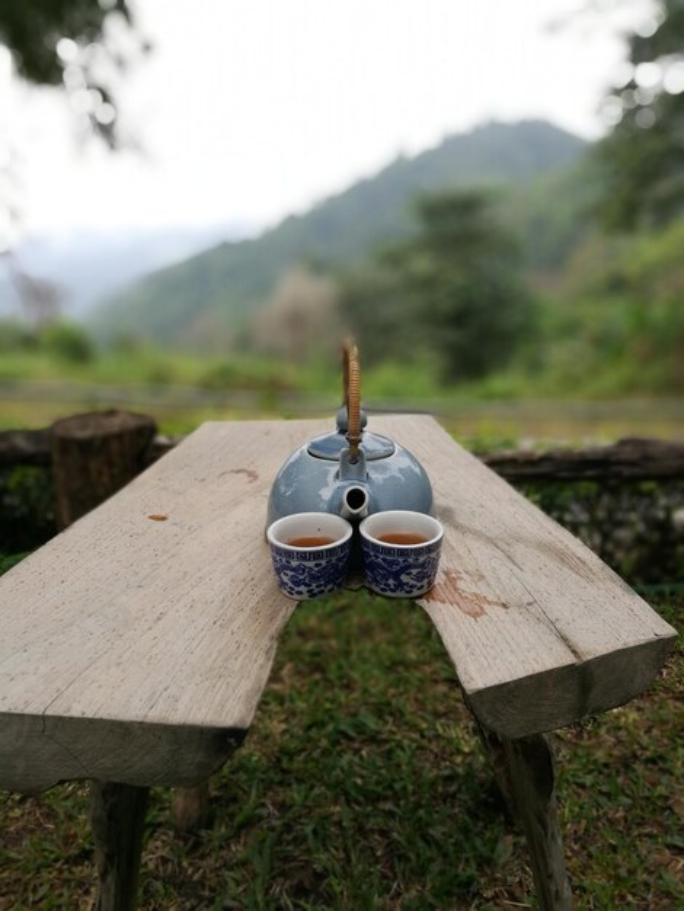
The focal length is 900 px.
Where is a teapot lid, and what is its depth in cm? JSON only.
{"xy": [339, 441], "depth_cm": 82.5}
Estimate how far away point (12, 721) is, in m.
0.613
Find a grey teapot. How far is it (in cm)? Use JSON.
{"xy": [350, 467], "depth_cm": 79.1}
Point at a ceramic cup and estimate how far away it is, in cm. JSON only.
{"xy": [307, 558], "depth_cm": 70.7}
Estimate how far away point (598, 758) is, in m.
1.105
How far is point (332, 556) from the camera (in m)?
0.716
